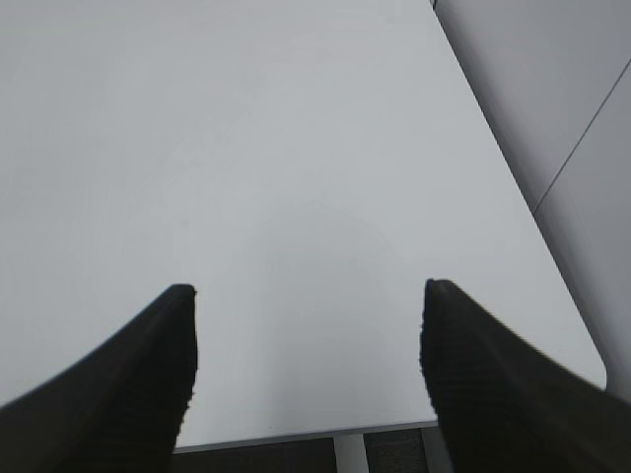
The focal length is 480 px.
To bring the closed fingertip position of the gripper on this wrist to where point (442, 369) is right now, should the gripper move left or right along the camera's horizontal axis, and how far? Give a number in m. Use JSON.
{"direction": "right", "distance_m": 0.028}

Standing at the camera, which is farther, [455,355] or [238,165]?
[238,165]

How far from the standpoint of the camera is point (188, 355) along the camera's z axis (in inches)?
4.30

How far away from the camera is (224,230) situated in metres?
0.43

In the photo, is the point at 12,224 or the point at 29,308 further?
the point at 12,224

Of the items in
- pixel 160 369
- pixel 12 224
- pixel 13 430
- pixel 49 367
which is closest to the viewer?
pixel 13 430

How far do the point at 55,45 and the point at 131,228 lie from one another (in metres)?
0.30

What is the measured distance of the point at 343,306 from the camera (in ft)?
1.28

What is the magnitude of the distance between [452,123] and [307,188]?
18.8 centimetres

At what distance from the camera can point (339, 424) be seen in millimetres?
335

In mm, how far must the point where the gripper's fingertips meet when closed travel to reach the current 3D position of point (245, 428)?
245

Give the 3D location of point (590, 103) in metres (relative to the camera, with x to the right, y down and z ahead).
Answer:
(0.221, -0.093, 0.397)

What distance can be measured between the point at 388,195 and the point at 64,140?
0.33 m

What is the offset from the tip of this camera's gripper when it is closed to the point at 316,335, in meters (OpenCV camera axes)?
(0.000, 0.065, 0.253)

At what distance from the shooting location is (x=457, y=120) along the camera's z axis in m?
0.54

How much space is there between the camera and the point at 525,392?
0.07 meters

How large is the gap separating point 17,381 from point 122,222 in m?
0.15

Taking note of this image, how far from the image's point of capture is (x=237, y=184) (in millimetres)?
464

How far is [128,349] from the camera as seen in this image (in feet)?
0.28

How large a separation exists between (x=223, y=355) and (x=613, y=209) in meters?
0.32

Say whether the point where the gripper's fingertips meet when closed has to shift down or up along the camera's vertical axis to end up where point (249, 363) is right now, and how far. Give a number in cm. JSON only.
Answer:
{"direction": "down", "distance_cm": 8.1}

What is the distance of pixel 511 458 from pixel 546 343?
1.134ft

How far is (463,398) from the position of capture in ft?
0.31

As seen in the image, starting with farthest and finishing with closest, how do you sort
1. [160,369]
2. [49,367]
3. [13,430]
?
[49,367], [160,369], [13,430]

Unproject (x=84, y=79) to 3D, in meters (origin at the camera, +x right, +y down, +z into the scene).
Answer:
(-0.261, -0.156, 0.546)

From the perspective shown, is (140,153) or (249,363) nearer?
(249,363)

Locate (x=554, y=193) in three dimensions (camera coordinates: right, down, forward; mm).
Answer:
(222, -23, 458)
